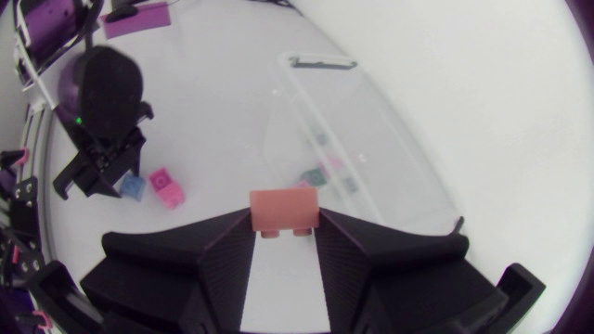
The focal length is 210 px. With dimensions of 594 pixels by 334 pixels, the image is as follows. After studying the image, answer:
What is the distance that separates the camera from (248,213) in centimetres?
8.5

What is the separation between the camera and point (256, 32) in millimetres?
574

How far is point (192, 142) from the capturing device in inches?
12.60

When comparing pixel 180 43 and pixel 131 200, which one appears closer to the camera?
pixel 131 200

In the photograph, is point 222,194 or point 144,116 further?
point 222,194

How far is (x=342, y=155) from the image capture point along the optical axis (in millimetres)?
170

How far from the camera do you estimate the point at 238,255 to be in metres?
0.070

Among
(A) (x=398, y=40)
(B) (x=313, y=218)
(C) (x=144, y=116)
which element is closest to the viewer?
(B) (x=313, y=218)

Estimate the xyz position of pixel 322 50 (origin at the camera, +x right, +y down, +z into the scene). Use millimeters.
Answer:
(115, -358, 645)

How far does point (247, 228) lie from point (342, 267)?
0.135 ft

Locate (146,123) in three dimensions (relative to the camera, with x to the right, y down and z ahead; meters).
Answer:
(-0.247, -0.056, 0.303)

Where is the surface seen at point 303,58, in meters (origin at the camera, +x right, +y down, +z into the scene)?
(0.019, -0.123, 0.246)

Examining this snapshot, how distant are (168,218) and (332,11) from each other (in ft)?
2.734

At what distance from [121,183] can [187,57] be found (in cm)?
32.4

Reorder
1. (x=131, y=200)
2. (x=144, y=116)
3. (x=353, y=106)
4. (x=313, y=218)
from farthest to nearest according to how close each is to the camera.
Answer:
(x=353, y=106) > (x=131, y=200) > (x=144, y=116) > (x=313, y=218)

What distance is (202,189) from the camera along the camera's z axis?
28.9cm

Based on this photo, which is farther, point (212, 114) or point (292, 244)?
point (212, 114)

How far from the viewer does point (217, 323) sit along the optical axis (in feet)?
0.155

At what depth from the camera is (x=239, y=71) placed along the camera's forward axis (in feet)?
1.465

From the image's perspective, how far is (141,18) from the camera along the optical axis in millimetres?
448

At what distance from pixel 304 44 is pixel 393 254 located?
701mm

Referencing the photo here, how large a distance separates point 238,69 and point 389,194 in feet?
1.347

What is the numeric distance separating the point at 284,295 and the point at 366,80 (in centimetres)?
35.1
